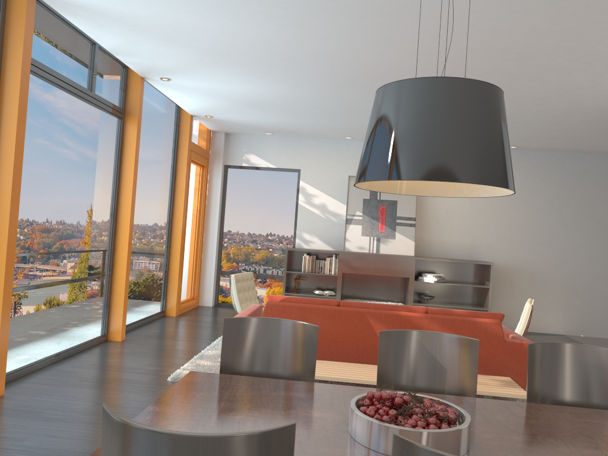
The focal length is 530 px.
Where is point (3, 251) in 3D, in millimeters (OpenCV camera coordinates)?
(-2288, 214, 4014)

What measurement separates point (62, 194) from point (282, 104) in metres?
3.20

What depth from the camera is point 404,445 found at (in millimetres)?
1187

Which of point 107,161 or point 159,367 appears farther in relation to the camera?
point 107,161

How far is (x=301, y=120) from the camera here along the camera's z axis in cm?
809

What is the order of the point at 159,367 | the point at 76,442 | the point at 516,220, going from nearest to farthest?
the point at 76,442 → the point at 159,367 → the point at 516,220

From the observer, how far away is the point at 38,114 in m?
4.62

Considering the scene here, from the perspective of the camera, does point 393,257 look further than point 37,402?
Yes

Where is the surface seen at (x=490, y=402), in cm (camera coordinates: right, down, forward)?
(84, 81, 238)

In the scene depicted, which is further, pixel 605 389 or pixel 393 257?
pixel 393 257

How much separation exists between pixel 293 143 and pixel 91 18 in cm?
524

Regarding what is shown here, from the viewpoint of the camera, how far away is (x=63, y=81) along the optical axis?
16.2 feet

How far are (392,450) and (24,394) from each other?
3.87 meters

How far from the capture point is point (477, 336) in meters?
4.45

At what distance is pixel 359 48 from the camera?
4848 millimetres

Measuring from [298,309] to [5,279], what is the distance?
7.60ft

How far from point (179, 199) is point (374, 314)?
4.62 metres

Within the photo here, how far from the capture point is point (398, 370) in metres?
2.60

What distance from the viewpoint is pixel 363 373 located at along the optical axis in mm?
4123

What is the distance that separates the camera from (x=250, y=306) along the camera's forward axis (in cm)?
536

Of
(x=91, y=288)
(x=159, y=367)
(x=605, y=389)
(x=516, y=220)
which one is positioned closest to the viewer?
(x=605, y=389)

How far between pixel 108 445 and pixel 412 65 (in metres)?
4.74

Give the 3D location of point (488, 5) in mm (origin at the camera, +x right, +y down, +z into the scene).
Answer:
(1330, -1570, 3786)
